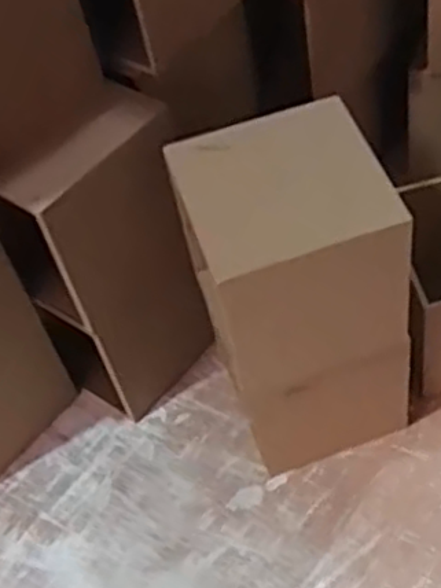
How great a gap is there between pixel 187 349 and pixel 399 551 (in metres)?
0.224

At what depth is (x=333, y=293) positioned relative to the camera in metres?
0.483

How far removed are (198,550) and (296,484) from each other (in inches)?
3.27

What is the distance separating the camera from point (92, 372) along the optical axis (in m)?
0.685

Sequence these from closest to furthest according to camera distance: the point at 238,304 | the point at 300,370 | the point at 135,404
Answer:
the point at 238,304, the point at 300,370, the point at 135,404

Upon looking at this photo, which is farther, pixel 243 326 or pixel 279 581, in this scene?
pixel 279 581

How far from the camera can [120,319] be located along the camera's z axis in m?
0.603

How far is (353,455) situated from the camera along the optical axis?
607mm

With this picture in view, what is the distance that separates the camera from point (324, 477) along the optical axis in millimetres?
601

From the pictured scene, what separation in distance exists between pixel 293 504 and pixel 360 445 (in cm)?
6.6

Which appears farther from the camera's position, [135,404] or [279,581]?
[135,404]

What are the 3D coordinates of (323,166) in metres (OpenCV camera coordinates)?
(0.057, -0.069, 0.480)

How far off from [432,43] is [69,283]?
0.339 m

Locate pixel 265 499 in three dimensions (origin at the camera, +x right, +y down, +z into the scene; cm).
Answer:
(3.2, 14.6, 59.9)

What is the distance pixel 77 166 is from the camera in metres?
0.516

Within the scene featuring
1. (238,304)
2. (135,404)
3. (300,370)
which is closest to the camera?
(238,304)

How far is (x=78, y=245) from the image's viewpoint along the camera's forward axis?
539 millimetres

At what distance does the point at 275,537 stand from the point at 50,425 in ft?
0.658

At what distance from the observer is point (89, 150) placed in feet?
1.721

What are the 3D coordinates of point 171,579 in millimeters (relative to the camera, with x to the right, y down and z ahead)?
(-34, 194, 572)

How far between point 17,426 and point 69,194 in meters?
0.215

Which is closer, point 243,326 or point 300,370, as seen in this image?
point 243,326

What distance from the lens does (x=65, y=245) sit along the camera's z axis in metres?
0.528
